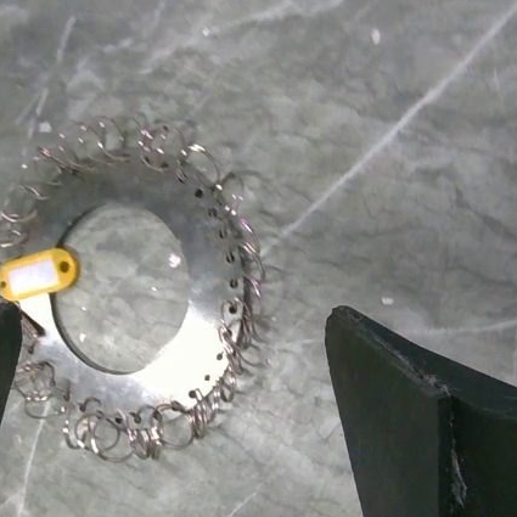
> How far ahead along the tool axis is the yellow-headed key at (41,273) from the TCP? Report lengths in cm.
9.0
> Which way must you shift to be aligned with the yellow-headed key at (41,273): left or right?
left
